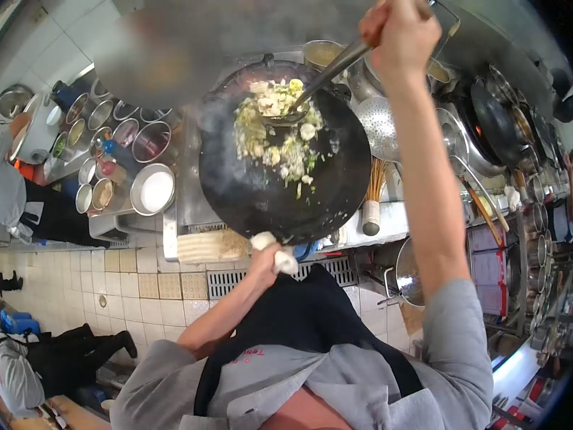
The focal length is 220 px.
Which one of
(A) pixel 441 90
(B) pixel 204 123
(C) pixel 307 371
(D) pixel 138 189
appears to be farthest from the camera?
(A) pixel 441 90

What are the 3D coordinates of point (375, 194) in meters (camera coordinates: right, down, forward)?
(0.265, -0.060, 0.617)

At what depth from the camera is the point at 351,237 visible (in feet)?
1.898

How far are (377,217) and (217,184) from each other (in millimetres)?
431

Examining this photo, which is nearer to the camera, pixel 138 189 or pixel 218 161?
pixel 218 161

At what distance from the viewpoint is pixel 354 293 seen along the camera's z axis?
4.312 feet

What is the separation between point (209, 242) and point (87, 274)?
1746 mm

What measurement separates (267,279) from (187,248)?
12.60 inches

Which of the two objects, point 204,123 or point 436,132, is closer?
point 436,132

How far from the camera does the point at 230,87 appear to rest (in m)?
0.649

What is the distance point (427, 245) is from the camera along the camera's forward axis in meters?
0.245

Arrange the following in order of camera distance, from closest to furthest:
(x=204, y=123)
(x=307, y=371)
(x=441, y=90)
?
1. (x=307, y=371)
2. (x=204, y=123)
3. (x=441, y=90)

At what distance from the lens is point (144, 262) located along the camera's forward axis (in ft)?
4.518

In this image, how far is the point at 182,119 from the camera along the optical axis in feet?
2.390

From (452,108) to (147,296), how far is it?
7.123 feet

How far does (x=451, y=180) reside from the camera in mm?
198

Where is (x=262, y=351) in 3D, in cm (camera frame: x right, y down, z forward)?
(-2.4, 15.9, 22.0)

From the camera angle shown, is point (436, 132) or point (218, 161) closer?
point (436, 132)

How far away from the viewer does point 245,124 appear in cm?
58.2

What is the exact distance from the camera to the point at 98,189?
2.033 feet

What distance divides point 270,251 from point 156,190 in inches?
16.83

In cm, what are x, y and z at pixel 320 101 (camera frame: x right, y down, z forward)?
(9.8, -30.9, 54.3)

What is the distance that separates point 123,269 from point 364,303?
1.830 meters
